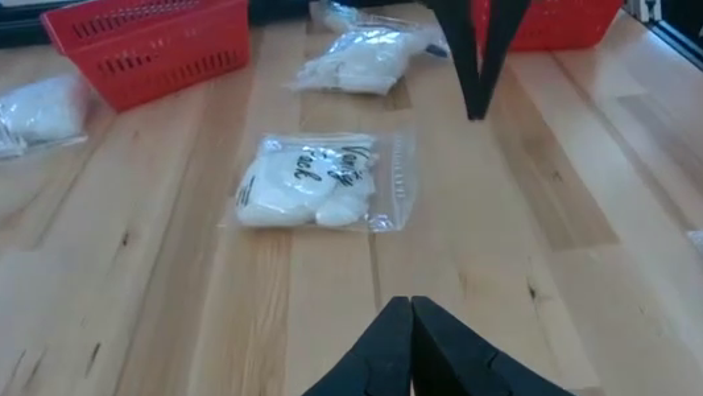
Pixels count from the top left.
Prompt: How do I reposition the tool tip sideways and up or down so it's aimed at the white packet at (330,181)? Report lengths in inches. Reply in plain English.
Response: 1.5 inches to the left and 0.1 inches up should do it.

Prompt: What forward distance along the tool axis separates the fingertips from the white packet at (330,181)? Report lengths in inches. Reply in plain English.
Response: About 5.9 inches along the axis.

